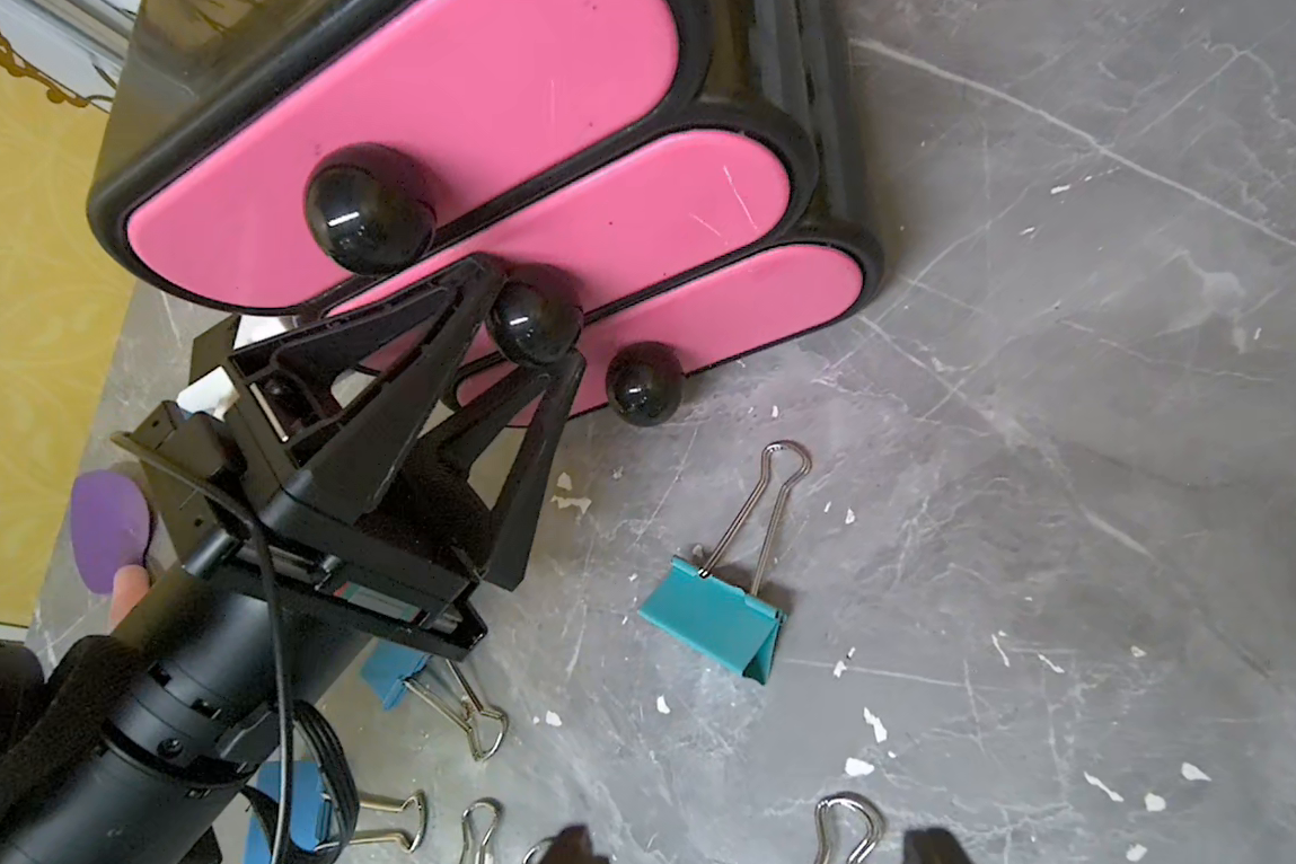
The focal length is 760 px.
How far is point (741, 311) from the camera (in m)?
0.276
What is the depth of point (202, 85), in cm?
19.1
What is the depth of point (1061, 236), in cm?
26.7
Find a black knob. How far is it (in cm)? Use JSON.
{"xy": [644, 380], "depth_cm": 28.5}
